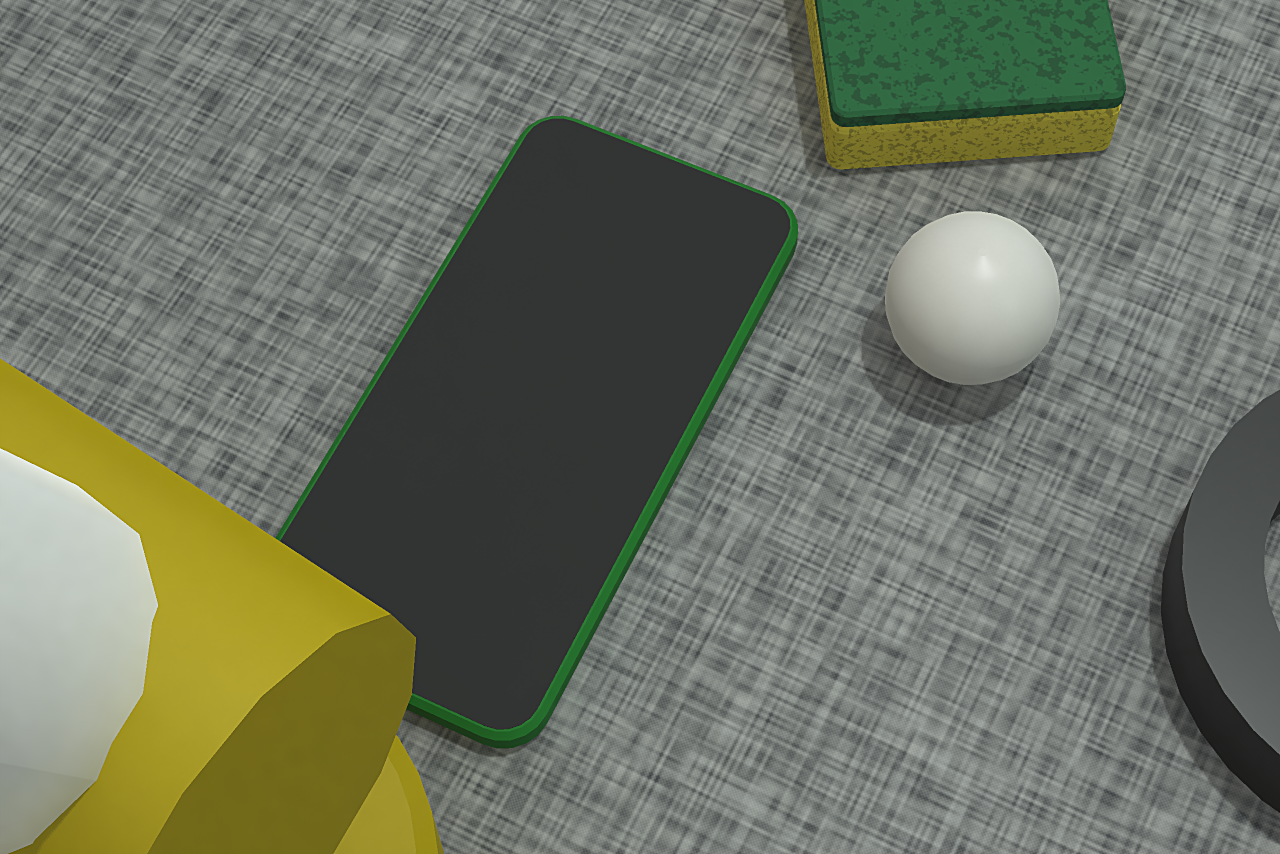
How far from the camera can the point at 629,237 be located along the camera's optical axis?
545 millimetres

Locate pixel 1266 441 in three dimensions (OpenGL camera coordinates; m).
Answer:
(0.138, -0.003, -0.500)

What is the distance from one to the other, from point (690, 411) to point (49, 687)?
251 mm

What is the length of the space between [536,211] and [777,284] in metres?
0.06

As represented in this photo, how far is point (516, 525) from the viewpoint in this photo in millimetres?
510

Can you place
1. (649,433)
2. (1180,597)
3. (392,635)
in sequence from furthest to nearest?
1. (649,433)
2. (1180,597)
3. (392,635)

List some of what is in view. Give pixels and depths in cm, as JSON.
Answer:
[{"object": "phone", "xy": [540, 414], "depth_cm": 52.3}]

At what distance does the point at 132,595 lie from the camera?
316 mm

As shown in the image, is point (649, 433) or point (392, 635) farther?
point (649, 433)

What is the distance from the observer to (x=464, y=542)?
0.51 m

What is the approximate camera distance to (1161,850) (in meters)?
0.48

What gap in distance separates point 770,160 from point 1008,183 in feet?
0.19

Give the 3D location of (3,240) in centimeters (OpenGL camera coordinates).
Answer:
(-15.6, 4.6, -55.7)

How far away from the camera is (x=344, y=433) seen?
522 millimetres

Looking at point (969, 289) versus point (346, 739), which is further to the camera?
point (969, 289)

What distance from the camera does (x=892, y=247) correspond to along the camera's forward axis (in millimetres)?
553

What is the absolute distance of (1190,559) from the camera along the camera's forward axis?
1.598 feet

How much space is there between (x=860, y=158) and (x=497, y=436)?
11.6cm
